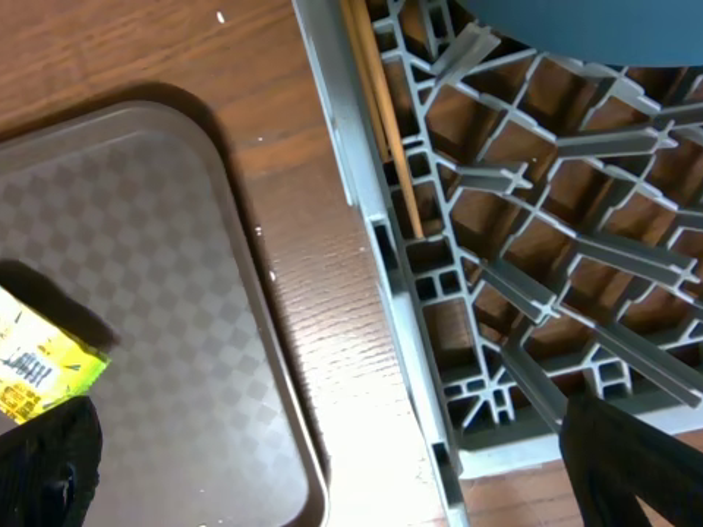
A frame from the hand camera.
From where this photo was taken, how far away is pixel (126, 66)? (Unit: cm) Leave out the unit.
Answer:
26
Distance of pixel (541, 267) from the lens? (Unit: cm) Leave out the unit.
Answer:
28
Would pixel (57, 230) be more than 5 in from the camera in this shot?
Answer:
Yes.
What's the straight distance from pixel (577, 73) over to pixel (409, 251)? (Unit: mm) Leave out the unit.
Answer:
126
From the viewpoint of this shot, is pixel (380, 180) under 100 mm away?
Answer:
No.
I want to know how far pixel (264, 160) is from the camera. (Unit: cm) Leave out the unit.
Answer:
27
